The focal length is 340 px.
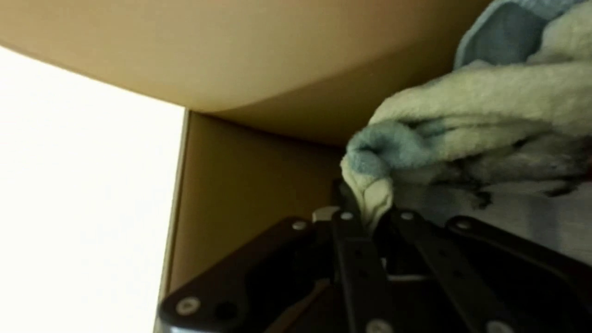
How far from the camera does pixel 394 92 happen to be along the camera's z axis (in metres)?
0.191

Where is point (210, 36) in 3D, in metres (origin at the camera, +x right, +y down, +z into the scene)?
(-0.047, -0.070, 0.182)

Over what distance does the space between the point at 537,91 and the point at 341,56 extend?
0.089m

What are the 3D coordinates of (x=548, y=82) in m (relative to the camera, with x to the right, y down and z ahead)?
(0.088, -0.030, 0.120)

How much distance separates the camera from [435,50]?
0.561 ft

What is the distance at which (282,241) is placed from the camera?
0.110 m

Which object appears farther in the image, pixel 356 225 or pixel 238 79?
pixel 238 79

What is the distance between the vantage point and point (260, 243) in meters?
0.110

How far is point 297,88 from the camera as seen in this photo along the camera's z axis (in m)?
0.193

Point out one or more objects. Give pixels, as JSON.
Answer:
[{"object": "towel", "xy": [485, 99]}]

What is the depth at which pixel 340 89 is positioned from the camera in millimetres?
191

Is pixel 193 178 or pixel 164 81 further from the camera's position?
pixel 164 81

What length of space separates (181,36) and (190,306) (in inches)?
6.05

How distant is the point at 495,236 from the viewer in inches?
4.44

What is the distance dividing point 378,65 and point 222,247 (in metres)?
0.121

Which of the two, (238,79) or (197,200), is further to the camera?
(238,79)

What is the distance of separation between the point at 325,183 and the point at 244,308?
5.19 inches

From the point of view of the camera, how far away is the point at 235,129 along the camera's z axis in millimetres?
224
